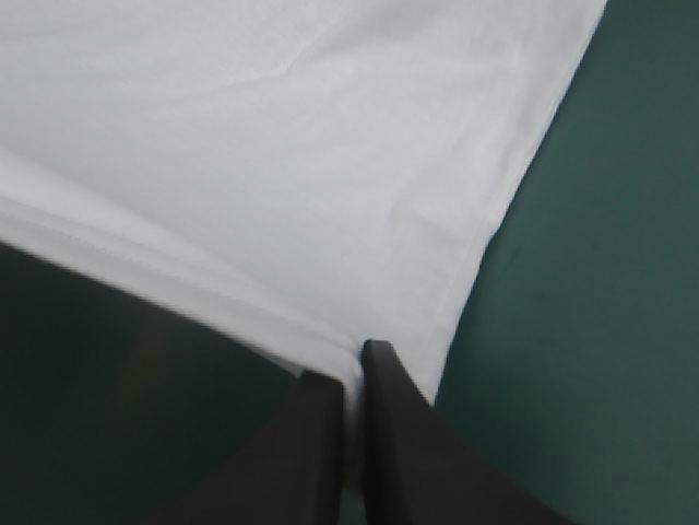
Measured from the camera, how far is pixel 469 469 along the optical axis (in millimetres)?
72

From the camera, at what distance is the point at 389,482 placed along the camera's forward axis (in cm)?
6.8

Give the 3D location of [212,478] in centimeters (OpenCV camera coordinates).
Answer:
(-1.7, 3.1, 6.9)

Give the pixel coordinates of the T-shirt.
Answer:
(285, 164)

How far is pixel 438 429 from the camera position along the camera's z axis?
0.274ft

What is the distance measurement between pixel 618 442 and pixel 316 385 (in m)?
0.205

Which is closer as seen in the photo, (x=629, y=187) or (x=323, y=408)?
(x=323, y=408)

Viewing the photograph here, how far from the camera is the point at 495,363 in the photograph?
0.263 meters

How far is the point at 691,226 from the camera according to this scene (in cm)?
26.3

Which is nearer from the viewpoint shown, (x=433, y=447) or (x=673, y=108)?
(x=433, y=447)

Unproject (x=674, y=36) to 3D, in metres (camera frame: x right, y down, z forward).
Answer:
(0.174, -0.107, 0.290)

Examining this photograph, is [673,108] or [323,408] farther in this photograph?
[673,108]

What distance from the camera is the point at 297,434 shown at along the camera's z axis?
8.1 centimetres

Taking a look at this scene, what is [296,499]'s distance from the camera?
64mm

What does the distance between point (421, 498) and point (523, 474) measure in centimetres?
21.2

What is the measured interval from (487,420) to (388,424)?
0.191 m

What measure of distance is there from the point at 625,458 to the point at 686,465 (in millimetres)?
25

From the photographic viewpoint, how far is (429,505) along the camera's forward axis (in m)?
0.062
